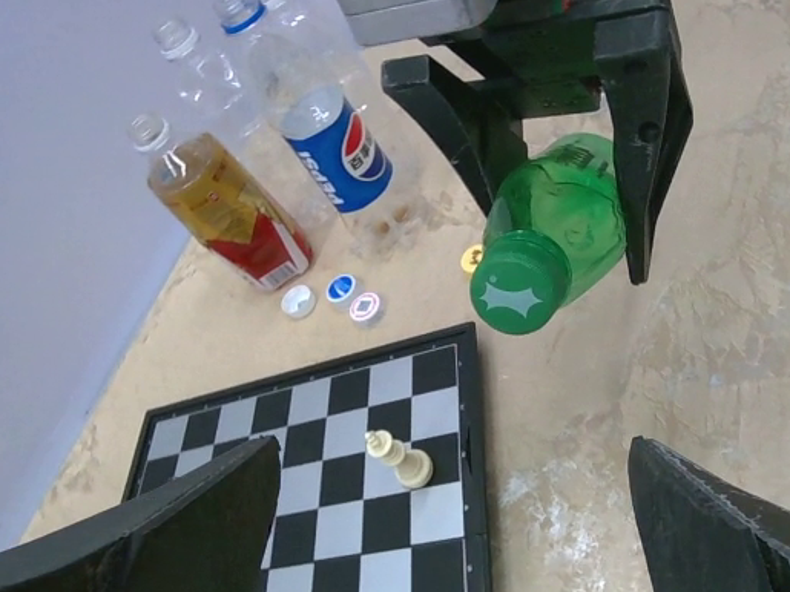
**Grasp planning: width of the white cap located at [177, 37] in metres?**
0.030

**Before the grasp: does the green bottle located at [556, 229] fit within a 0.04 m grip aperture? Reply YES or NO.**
NO

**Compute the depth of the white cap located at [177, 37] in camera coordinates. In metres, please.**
0.460

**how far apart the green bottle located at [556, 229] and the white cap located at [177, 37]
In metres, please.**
0.416

